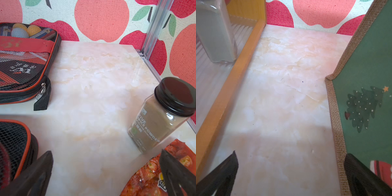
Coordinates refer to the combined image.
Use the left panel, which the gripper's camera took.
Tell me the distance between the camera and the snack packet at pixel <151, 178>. Approx. 13.5 centimetres
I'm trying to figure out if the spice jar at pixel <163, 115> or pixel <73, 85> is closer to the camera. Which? The spice jar at pixel <163, 115>
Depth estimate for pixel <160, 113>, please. Approx. 11.4 centimetres
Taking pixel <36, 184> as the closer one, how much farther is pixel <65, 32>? Approx. 30.8 centimetres
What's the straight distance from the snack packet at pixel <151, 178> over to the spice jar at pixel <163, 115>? Approx. 7.9 centimetres
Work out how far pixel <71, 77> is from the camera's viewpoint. Approx. 26.5 centimetres
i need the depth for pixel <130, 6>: Approx. 35.4 centimetres
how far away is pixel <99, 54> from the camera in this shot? Approx. 35.2 centimetres
